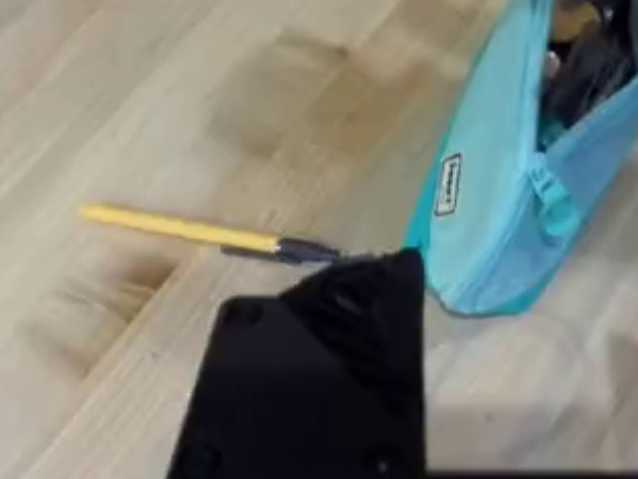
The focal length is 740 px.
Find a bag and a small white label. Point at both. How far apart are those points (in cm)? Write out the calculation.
Bag: at (510, 194), depth ≈ 33.0 cm
Small white label: at (447, 182), depth ≈ 37.1 cm
Gap across the image ≈ 2.8 cm
Depth gap = 37.1 - 33.0 = 4.1 cm
Straight-line distance = sqrt(gap across the image^2 + depth gap^2) = sqrt(2.8^2 + 4.1^2) = 5.0 cm
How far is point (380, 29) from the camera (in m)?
0.46
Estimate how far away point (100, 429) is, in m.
0.38
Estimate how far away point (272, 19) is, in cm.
46.0
